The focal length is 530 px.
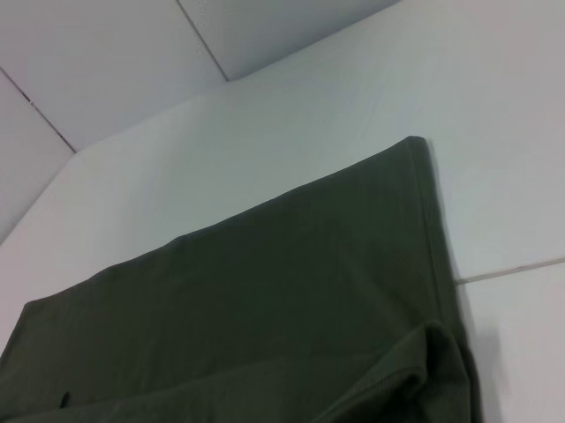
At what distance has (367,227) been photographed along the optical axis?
455 mm

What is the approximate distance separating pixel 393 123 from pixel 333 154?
71 millimetres

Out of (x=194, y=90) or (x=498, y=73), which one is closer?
(x=498, y=73)

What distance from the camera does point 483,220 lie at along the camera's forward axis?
1.292 ft

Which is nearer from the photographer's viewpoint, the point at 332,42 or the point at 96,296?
the point at 96,296

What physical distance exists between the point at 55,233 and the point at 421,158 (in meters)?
0.606

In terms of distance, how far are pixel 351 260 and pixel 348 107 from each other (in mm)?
274

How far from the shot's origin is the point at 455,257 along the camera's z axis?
0.380 meters

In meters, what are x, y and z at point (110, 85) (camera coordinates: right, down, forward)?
(-0.332, -0.242, 1.013)

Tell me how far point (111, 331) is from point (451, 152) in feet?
1.214

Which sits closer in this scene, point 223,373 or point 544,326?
point 544,326

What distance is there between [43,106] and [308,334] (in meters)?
0.878

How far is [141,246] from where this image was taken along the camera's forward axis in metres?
0.652

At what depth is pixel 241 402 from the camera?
37.9 centimetres

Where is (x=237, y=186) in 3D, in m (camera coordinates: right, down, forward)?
(-0.061, -0.033, 0.643)

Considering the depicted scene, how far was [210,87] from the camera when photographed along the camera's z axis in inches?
39.21

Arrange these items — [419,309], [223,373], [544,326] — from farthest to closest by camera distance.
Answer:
1. [223,373]
2. [419,309]
3. [544,326]

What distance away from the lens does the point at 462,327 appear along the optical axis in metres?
0.334

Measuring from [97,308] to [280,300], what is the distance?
0.252 metres

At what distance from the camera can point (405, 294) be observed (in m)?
0.377

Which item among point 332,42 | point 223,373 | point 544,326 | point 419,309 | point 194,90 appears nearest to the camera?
point 544,326

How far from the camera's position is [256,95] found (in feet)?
2.810

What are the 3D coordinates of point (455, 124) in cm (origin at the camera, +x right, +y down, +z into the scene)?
(15.8, -8.4, 50.6)
